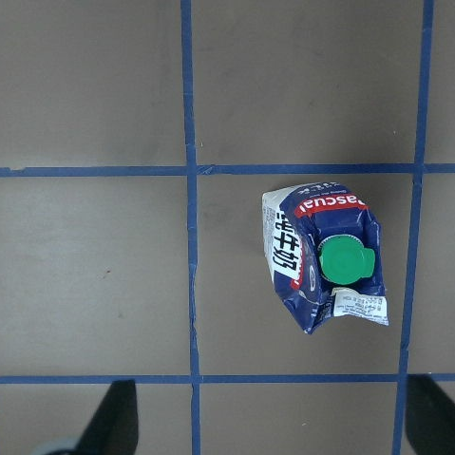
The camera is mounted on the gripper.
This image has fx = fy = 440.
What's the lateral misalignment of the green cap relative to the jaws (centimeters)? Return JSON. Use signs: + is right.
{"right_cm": 5.9}
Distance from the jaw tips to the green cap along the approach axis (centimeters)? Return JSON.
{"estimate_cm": 12.7}
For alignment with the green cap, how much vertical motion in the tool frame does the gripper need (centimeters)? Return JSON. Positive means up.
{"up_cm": 2.5}
